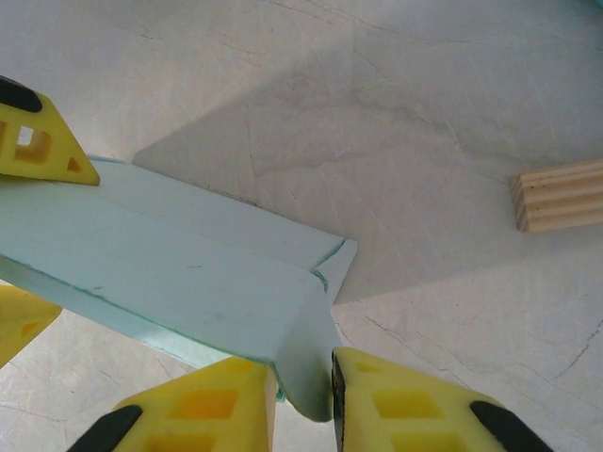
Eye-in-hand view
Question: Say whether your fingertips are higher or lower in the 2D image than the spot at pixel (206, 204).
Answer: Lower

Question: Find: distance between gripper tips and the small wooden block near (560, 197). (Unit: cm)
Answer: About 15.3 centimetres

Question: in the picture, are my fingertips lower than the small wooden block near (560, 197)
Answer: Yes

